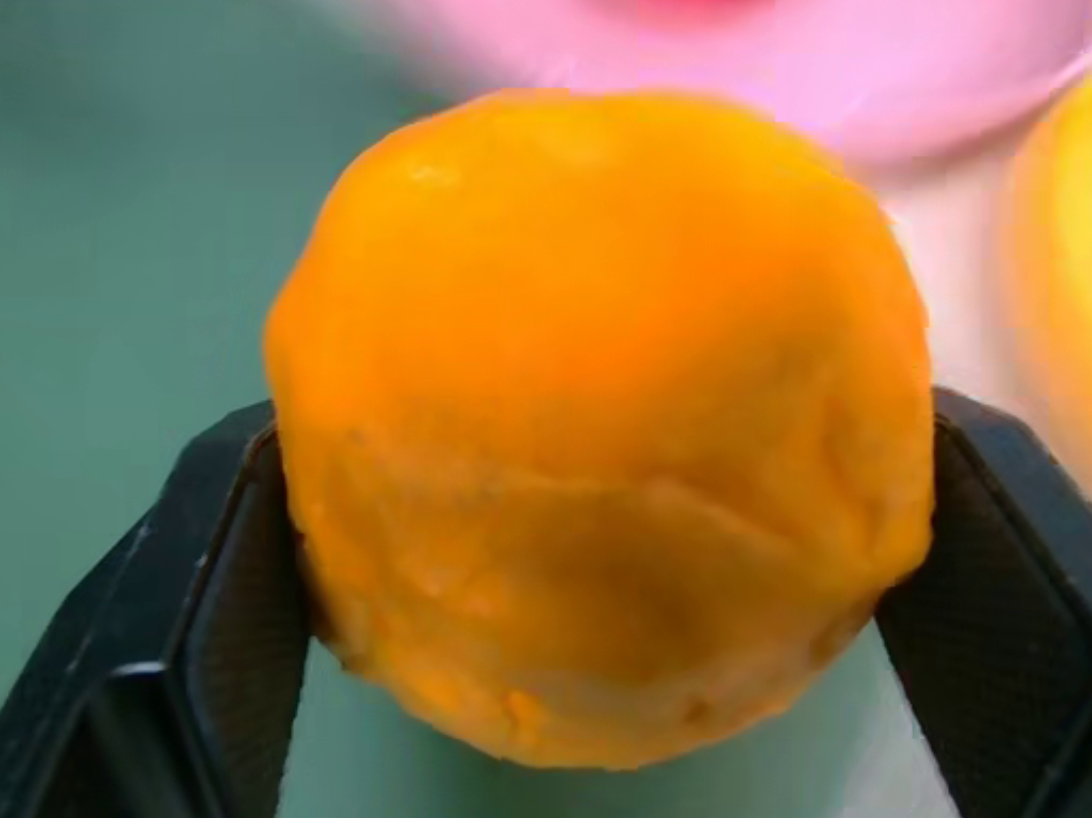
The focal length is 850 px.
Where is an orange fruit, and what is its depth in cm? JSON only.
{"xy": [598, 356], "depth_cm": 6.0}
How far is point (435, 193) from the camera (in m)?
0.07
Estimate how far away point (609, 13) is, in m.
0.24
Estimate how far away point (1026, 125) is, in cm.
19.7
